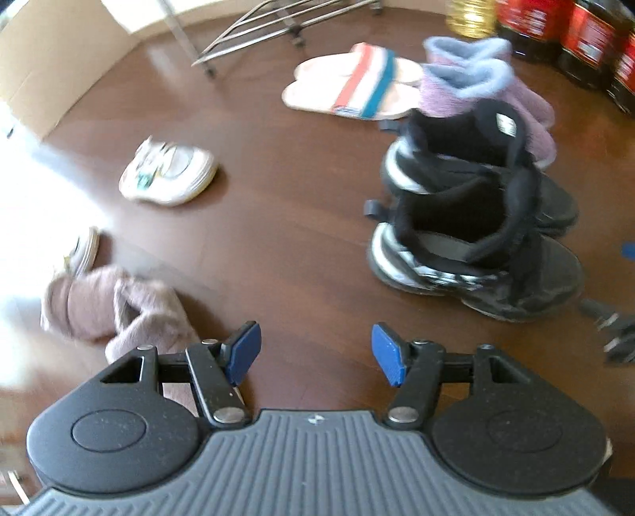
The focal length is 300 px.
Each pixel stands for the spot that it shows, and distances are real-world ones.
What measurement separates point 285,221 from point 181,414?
38.5 centimetres

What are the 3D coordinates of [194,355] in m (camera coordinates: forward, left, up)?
(0.090, 0.042, -0.032)

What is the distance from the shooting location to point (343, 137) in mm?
457

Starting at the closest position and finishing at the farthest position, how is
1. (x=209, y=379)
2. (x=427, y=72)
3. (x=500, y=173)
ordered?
(x=209, y=379), (x=500, y=173), (x=427, y=72)

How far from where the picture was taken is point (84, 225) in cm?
50.3

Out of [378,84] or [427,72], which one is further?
[378,84]

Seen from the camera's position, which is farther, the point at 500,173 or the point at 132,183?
the point at 132,183

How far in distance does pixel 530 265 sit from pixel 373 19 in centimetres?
70.2

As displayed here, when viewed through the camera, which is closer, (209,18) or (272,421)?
(272,421)

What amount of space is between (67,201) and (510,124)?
1.007m

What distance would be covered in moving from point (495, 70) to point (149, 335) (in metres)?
0.545

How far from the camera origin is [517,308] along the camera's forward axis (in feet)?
0.931

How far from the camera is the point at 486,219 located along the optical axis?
0.271 m

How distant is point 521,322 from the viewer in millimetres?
312

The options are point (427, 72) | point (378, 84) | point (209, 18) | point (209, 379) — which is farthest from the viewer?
point (209, 18)

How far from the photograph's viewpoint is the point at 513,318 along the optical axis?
0.304 m

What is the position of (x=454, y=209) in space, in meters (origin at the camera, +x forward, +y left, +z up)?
(0.274, -0.136, 0.050)

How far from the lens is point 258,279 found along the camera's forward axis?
0.412 m

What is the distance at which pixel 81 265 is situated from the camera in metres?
0.469

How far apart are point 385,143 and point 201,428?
1.506 feet

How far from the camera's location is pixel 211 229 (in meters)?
0.456

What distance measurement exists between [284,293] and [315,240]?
8.3cm

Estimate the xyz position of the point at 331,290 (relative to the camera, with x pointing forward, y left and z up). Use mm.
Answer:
(384, -16, -40)
